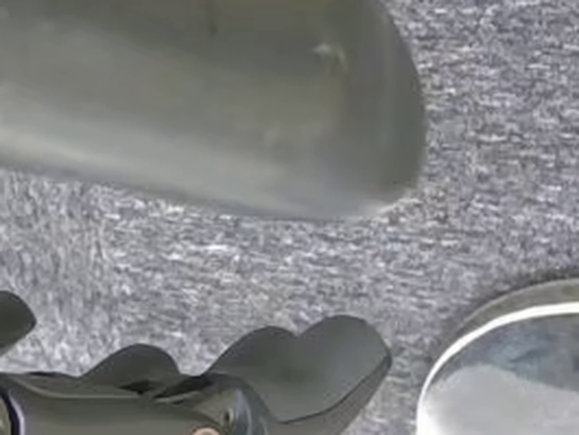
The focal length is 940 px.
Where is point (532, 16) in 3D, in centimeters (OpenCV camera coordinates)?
(16.1, -13.7, 66.2)

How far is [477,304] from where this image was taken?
794 millimetres

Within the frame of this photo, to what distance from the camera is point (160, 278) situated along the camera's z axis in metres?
0.906

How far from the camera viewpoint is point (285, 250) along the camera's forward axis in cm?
83.4

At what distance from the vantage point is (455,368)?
2.570ft

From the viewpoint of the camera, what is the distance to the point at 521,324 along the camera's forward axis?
0.745m

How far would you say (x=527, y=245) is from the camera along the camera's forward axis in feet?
2.465

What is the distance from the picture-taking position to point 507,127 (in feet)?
2.329

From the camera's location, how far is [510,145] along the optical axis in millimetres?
715

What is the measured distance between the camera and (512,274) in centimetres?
76.8
